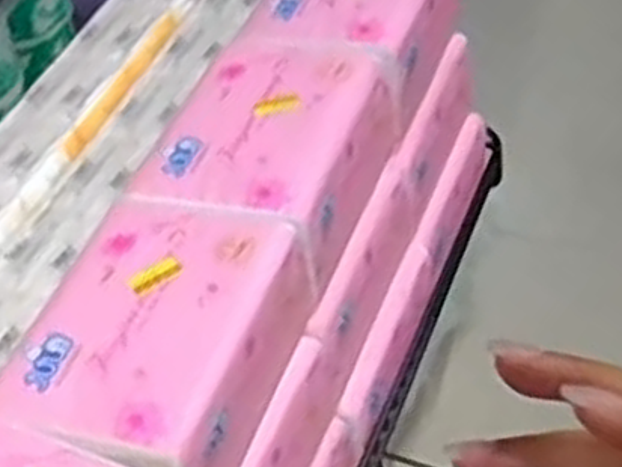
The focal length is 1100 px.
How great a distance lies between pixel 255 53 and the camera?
0.552 metres

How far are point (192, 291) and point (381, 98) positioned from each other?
0.159 meters

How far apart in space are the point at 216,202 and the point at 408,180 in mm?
138

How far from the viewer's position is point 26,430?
0.403m

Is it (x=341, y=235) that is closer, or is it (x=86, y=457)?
(x=86, y=457)

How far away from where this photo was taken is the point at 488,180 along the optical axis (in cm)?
71.0

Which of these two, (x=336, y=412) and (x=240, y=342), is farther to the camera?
(x=336, y=412)

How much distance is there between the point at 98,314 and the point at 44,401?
0.043 m

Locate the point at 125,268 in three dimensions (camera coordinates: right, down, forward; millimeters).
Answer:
(-75, 15, 455)

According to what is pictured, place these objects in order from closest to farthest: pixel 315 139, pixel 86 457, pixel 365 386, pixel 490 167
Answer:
pixel 86 457 < pixel 315 139 < pixel 365 386 < pixel 490 167

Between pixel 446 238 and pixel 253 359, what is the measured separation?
0.783ft

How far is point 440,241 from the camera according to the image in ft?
2.099

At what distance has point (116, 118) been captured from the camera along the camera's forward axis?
0.585m

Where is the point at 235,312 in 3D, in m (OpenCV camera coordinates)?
(-0.030, 0.031, 0.435)

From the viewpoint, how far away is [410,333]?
596 millimetres

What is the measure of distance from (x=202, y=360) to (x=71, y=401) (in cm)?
5.0

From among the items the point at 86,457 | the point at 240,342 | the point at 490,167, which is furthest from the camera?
the point at 490,167

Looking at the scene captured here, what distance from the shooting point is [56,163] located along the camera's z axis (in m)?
0.566

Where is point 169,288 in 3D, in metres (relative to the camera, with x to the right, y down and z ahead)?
(-0.056, 0.022, 0.443)

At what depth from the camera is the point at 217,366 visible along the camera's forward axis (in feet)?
1.379

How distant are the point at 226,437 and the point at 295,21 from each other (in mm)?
233

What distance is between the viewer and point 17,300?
0.497 metres
